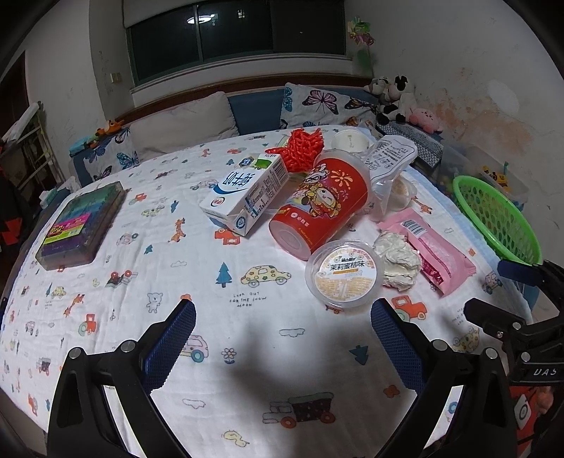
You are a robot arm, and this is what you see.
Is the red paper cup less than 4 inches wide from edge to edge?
Yes.
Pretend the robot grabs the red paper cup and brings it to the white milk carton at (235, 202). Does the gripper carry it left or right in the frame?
Left.
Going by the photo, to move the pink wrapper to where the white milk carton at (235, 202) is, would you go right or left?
Left.
